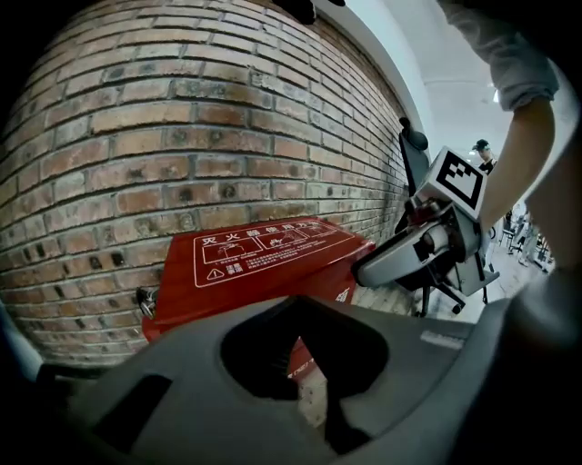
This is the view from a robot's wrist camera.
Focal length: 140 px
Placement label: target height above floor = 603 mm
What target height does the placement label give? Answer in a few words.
603 mm

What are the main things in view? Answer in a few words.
Brick wall, red box, grippers, person's arm, black chair

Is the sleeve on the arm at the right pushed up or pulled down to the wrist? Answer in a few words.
Pushed up

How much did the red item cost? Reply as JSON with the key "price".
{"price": "can't tell from the photo"}

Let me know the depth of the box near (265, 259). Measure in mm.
171 millimetres

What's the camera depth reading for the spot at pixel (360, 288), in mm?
851 millimetres

